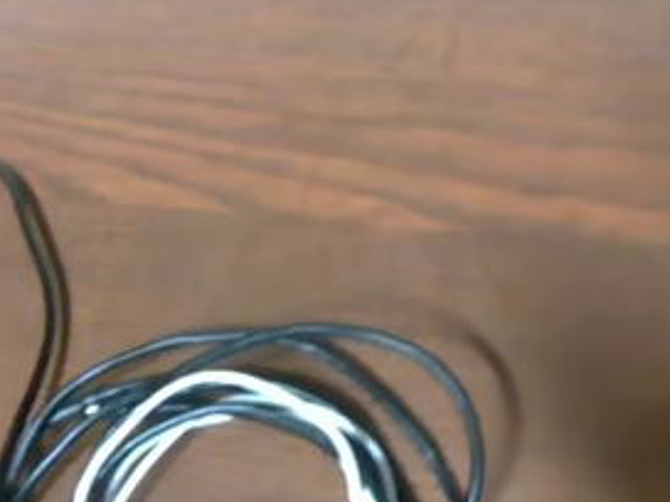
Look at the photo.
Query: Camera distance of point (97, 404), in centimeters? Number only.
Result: 32.2
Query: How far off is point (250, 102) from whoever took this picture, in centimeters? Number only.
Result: 38.5
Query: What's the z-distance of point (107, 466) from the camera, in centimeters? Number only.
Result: 30.1
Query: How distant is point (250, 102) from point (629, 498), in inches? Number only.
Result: 9.6
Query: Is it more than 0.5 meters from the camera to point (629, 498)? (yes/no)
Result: no
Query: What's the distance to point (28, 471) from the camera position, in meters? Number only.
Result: 0.316
